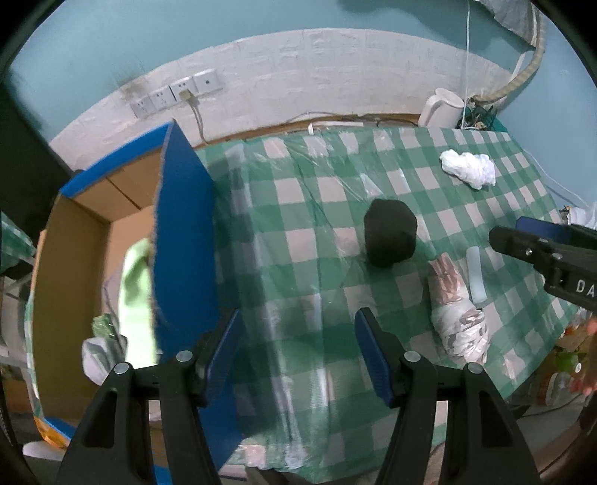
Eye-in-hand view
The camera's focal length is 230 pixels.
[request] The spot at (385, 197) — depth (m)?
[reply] 0.264 m
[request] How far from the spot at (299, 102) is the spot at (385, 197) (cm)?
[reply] 66.5 cm
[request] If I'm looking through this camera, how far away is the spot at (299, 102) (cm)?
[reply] 71.2 cm
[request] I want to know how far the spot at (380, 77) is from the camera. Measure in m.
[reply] 0.617 m
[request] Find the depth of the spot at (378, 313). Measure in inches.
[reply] 8.4 in
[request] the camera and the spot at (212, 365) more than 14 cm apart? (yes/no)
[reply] no
